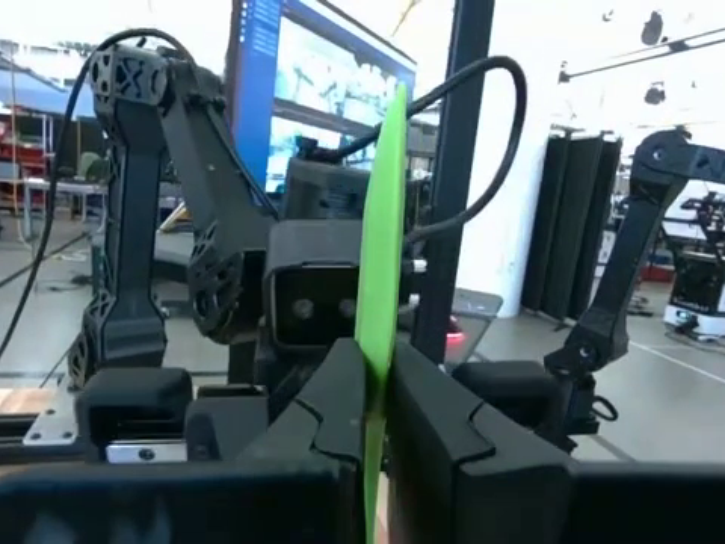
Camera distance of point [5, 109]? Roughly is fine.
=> Estimated at 4.21 m.
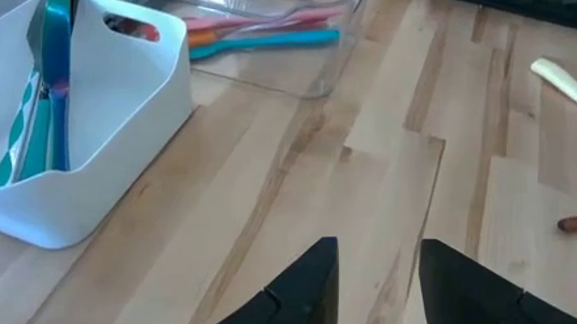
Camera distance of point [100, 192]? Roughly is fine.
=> Estimated at 0.32 m.
